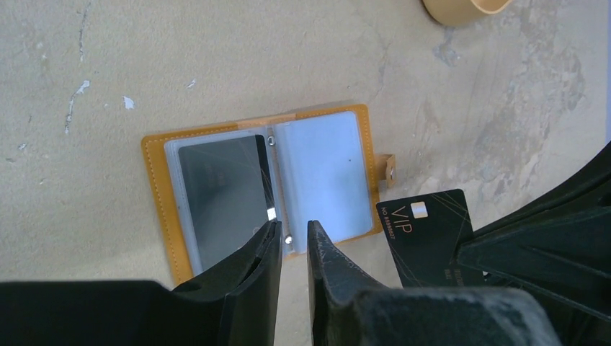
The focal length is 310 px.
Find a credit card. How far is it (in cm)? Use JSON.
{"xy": [425, 231], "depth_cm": 19.9}
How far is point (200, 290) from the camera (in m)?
0.068
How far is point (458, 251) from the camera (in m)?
0.193
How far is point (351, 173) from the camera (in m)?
0.231
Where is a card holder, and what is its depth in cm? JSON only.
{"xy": [160, 155], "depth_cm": 18.2}
